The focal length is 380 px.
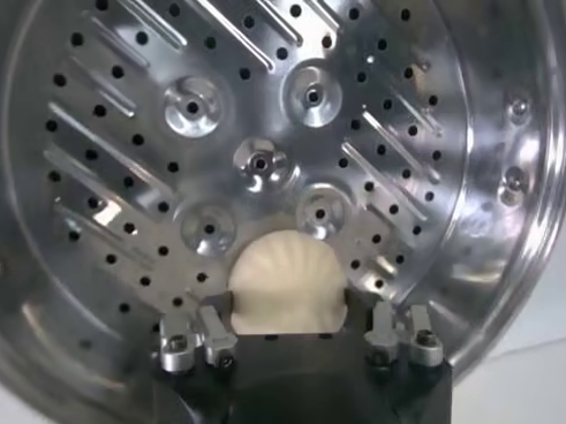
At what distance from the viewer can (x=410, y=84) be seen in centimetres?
24.4

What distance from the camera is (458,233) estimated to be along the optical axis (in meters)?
0.258

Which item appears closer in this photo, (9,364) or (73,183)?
(9,364)

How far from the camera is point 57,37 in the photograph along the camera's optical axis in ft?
0.637

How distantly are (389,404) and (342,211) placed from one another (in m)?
0.144

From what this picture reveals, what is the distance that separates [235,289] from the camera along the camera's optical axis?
22.5cm

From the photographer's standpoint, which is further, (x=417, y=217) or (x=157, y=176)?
(x=417, y=217)

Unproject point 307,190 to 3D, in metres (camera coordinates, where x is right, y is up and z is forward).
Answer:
(0.016, 0.014, 0.247)

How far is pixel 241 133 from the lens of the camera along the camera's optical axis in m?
0.231

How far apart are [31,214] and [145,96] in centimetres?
9.0

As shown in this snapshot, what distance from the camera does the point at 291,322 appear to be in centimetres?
21.4

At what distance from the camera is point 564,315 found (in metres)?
0.517

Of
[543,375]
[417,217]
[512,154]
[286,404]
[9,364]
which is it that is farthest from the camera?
[543,375]

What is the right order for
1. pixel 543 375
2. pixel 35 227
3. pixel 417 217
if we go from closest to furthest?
pixel 35 227
pixel 417 217
pixel 543 375

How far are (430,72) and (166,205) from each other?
0.186m

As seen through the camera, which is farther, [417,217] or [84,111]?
[417,217]

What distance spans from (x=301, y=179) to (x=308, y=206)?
0.019 m

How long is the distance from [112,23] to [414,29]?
17.6 cm

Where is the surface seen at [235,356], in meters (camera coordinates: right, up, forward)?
(-0.019, -0.058, 0.152)

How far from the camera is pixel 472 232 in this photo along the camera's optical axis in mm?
251

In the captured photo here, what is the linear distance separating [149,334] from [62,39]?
7.30 inches

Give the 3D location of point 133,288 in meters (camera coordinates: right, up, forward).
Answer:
(-0.094, -0.048, 0.238)

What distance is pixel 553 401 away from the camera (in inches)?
21.66
